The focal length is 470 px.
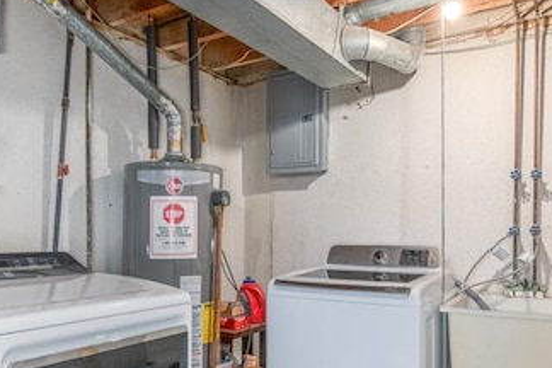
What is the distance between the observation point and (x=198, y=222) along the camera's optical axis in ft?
7.27

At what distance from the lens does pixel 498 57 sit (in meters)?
2.59

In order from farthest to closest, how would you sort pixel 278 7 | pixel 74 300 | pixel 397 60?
pixel 397 60 > pixel 278 7 > pixel 74 300

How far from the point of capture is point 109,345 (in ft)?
4.51

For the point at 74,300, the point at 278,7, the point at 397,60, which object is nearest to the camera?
the point at 74,300

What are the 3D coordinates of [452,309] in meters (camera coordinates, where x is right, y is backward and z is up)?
(0.74, -1.95, -0.53)

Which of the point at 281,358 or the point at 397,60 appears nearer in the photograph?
the point at 281,358

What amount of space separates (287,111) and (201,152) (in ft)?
2.05

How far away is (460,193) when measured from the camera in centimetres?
261

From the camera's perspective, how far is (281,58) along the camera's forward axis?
231 centimetres

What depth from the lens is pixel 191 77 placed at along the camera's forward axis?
2.72 m

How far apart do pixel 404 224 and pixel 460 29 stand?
110cm

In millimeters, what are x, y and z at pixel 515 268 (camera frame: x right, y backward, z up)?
(1219, -2410, -440)

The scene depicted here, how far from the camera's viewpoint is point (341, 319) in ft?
6.53

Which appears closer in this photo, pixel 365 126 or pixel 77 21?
pixel 77 21

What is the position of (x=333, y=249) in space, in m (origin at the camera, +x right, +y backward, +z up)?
(0.34, -2.86, -0.41)

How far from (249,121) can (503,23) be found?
1.65 m

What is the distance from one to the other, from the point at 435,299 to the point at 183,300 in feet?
3.71

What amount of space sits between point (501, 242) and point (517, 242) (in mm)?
74

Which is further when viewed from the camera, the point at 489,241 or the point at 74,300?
the point at 489,241

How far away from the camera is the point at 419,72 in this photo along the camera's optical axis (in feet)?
9.19

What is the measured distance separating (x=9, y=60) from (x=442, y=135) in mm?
2188

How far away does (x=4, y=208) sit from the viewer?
6.55 feet
